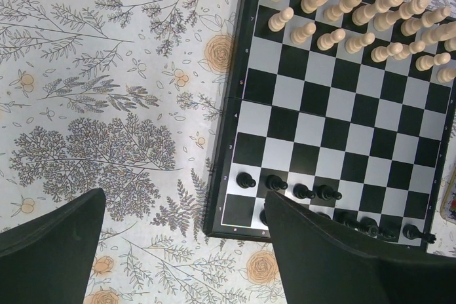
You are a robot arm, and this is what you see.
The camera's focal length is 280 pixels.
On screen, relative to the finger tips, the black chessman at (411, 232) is lower.
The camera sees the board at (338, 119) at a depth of 0.30 m.
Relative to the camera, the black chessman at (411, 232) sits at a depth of 0.32 m.
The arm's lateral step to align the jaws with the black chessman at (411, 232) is 0.26 m right.
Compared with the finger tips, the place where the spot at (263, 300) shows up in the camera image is lower.
